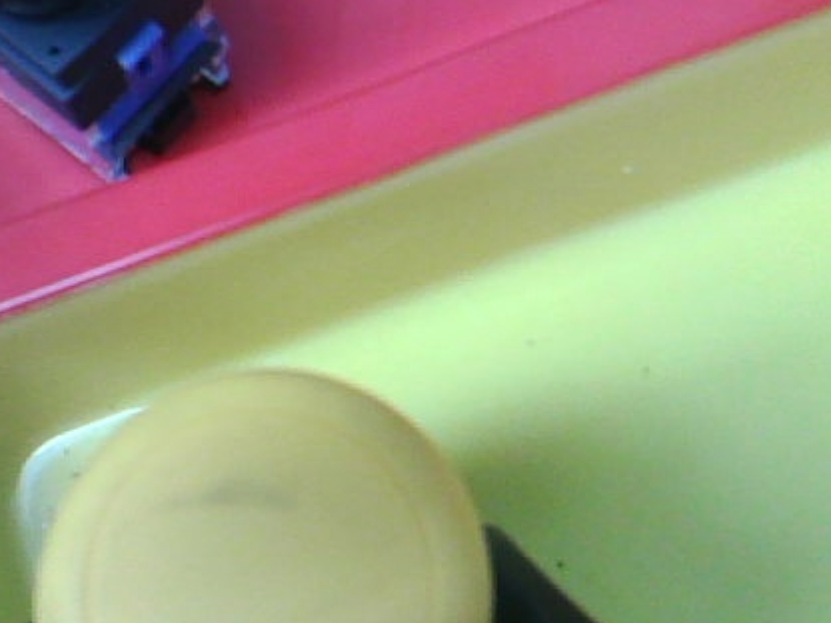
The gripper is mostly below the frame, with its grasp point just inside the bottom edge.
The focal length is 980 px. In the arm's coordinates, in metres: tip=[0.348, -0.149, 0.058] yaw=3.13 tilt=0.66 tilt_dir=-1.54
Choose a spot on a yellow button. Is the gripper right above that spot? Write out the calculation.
Yellow button: at (264, 586)
Spot straight below the gripper: (317, 612)
Error right in the picture ≈ -0.003 m
Error up in the picture ≈ 0.001 m
Picture right, in the arm's axes = (cos(yaw), sin(yaw)) = (cos(3.13), sin(3.13)) = (-1.000, 0.012)
Picture up, in the arm's axes = (-sin(yaw), cos(yaw)) = (-0.012, -1.000)
Move = error right × picture right + error up × picture up = -0.003 × (-1.000, 0.012) + 0.001 × (-0.012, -1.000) = (0.003, -0.001) m
Goal = tip + move = (0.348, -0.149) + (0.003, -0.001) = (0.351, -0.150) m
Distance to move = √(0.003² + (-0.001)²) = 0.003 m
Lined up (within 0.02 m)? 0.003 < 0.02, so yes
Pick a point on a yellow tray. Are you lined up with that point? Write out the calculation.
Yellow tray: at (650, 306)
Spot straight below the gripper: (317, 612)
Error right in the picture ≈ 0.056 m
Error up in the picture ≈ 0.051 m
Picture right, in the arm's axes = (cos(yaw), sin(yaw)) = (cos(3.13), sin(3.13)) = (-1.000, 0.012)
Picture up, in the arm's axes = (-sin(yaw), cos(yaw)) = (-0.012, -1.000)
Move = error right × picture right + error up × picture up = 0.056 × (-1.000, 0.012) + 0.051 × (-0.012, -1.000) = (-0.057, -0.050) m
Goal = tip + move = (0.348, -0.149) + (-0.057, -0.050) = (0.291, -0.199) m
Distance to move = √((-0.057)² + (-0.050)²) = 0.076 m
Lined up (within 0.02 m)? 0.076 ≥ 0.02, so no
